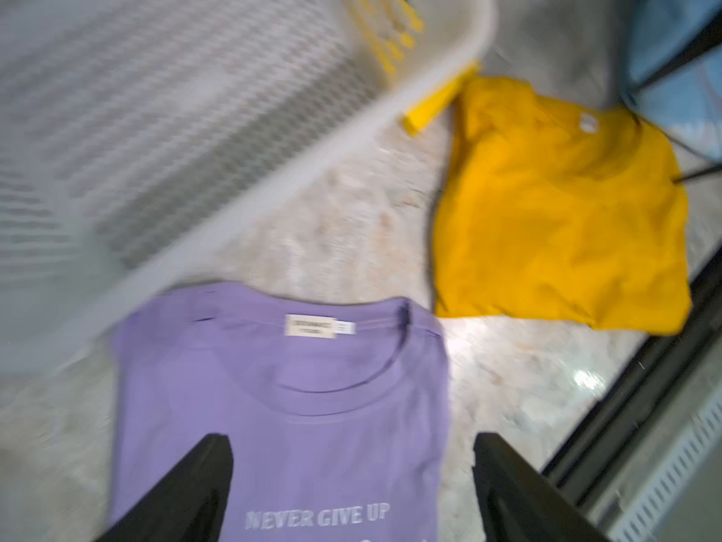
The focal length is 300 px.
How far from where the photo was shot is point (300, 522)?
25.8 centimetres

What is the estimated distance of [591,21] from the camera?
1.141 ft

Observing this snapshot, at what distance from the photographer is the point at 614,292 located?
0.325 m

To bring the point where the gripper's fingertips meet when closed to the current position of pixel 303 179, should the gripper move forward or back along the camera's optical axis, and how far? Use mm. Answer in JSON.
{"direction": "forward", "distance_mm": 74}

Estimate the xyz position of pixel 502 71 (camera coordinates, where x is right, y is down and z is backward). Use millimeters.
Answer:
(147, -195, -321)

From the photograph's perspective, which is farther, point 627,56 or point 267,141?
point 627,56

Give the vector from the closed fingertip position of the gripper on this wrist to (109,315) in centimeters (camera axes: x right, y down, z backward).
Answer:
(-12.2, -3.0, -5.1)

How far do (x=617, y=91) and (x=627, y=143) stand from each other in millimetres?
59

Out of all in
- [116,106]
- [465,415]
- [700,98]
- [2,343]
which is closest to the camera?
[2,343]

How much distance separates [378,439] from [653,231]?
35.9cm

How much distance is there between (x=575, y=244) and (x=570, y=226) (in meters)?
0.018

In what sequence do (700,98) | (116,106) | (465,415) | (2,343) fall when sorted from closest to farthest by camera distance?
1. (2,343)
2. (116,106)
3. (465,415)
4. (700,98)

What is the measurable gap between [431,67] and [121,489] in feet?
1.195

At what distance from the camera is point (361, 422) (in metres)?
0.271

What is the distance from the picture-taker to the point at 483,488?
8.8 centimetres

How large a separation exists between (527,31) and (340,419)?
42.0 centimetres

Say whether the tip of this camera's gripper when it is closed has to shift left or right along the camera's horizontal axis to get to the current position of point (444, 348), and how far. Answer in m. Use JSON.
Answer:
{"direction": "right", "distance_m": 0.082}

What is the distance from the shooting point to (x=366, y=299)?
0.910 ft

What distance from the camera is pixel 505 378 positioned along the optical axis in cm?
30.4

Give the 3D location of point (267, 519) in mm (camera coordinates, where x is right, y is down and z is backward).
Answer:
(-79, 197, -253)

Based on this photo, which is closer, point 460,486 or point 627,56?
point 460,486

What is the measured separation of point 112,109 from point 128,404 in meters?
0.222

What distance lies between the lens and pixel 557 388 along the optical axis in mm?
317

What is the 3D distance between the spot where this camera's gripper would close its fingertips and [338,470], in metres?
0.206

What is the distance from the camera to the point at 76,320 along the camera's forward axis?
0.143 meters

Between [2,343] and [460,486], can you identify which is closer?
[2,343]

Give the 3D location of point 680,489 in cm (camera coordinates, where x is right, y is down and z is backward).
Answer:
(34.3, 22.0, -33.2)
